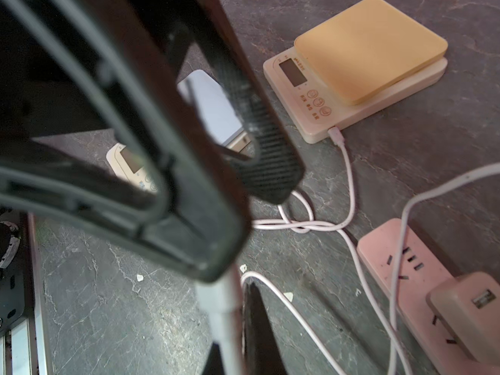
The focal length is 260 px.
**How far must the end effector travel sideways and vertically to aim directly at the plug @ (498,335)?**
right: 13.8 centimeters, then down: 5.1 centimeters

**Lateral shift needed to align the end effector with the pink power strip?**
right: 14.6 centimeters

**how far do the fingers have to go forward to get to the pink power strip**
approx. 2.7 centimeters

